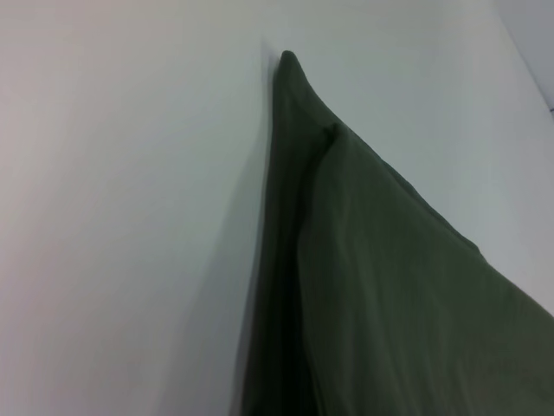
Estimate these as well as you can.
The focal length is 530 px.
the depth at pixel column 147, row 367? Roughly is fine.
6 in
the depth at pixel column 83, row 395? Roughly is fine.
6 in
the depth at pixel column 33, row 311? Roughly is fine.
6 in
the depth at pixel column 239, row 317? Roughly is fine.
8 in
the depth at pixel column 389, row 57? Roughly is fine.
17 in
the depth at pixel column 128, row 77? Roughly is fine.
8 in
